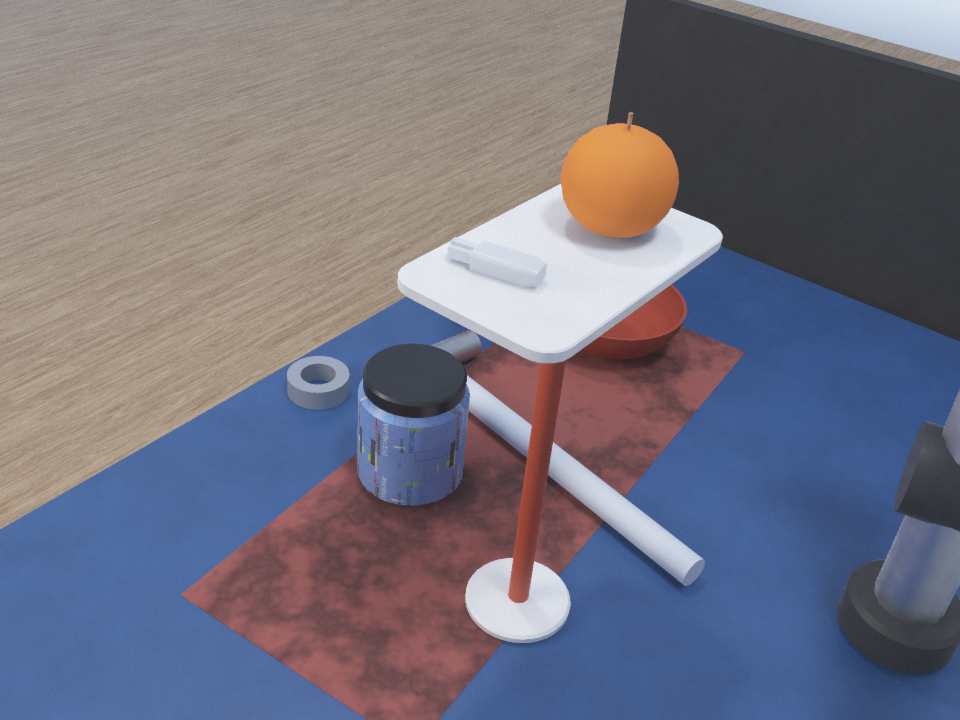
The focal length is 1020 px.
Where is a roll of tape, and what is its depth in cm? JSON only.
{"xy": [319, 392], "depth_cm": 90.6}
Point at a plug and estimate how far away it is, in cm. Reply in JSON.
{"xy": [499, 262], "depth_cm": 54.0}
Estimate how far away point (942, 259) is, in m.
1.116
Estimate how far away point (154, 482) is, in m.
0.824
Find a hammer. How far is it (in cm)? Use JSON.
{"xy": [578, 475], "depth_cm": 83.5}
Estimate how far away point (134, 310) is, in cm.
253.3
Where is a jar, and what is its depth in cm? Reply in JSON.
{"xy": [412, 424], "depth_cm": 77.0}
